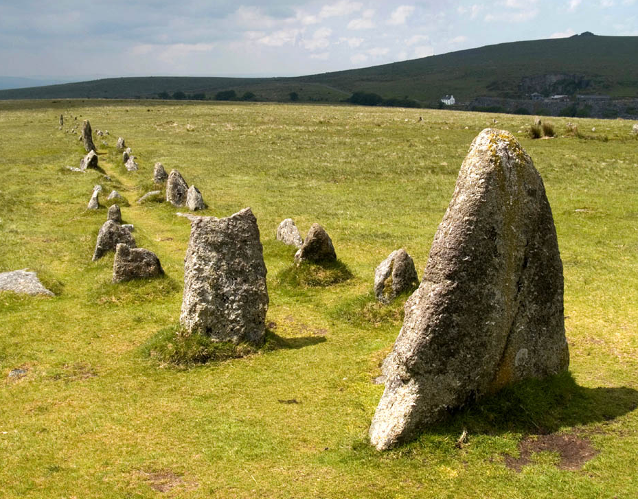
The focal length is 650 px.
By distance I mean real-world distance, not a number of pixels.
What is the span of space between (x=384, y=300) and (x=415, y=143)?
125ft

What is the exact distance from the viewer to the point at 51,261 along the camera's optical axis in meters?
20.4

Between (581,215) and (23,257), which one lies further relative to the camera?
(581,215)

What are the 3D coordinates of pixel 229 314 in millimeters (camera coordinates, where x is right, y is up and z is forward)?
(-1868, -1345, 13665)

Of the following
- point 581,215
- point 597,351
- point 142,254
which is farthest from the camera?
point 581,215

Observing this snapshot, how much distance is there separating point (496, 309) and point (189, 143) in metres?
48.0

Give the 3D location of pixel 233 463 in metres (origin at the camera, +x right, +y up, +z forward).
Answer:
(-1.24, -3.10, 9.56)

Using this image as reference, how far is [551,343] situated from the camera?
10.6 m

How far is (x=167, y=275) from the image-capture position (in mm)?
18338

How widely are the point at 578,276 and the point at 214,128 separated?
56.7m

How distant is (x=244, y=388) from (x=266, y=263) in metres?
7.95

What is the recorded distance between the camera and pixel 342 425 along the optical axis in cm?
1052

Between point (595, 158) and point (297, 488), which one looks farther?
point (595, 158)

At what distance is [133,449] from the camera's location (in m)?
10.1

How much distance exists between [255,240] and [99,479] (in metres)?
5.97

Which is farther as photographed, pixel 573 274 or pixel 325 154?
pixel 325 154

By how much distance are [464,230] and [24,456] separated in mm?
7403

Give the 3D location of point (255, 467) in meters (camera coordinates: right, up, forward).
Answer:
(-0.91, -3.10, 9.43)

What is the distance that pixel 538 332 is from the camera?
10442 millimetres

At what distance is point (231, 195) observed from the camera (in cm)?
3102

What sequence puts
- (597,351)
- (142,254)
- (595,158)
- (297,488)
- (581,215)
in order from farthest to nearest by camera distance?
(595,158)
(581,215)
(142,254)
(597,351)
(297,488)

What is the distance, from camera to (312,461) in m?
9.47

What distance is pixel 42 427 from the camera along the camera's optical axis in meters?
10.9
